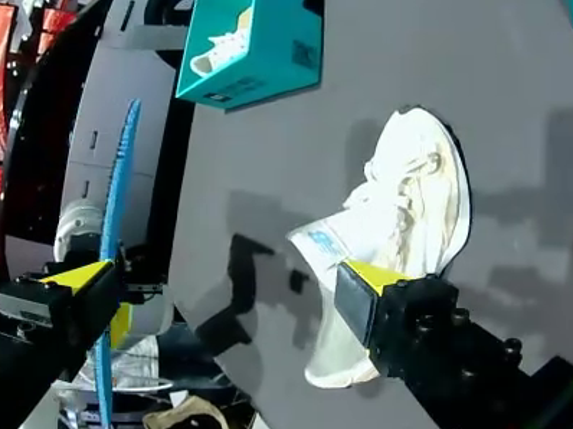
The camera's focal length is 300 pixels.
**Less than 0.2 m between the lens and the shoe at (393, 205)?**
No

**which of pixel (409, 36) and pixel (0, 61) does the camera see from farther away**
pixel (0, 61)

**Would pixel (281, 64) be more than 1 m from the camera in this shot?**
No

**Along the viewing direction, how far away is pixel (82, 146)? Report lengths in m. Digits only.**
2.07

